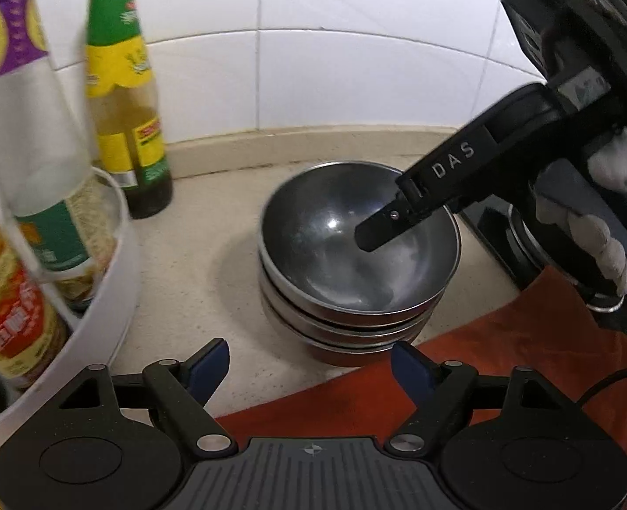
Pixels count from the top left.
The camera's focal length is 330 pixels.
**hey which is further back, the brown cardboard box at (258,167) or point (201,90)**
Not found.

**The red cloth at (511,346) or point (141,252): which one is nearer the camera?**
red cloth at (511,346)

